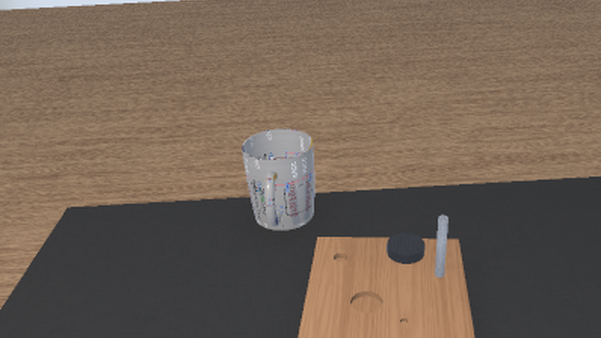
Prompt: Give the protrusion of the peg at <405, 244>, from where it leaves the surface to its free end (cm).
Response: 1.0 cm

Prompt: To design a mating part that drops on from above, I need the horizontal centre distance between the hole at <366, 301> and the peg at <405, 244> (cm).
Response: 8.1 cm

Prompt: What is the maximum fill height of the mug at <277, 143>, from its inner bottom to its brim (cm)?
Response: 8.1 cm

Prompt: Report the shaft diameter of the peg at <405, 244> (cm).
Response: 3.7 cm

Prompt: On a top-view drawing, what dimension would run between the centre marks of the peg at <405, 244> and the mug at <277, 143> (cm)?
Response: 15.6 cm

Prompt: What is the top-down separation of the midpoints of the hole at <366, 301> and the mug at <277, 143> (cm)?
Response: 18.2 cm

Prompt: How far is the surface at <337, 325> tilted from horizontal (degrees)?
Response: 0°

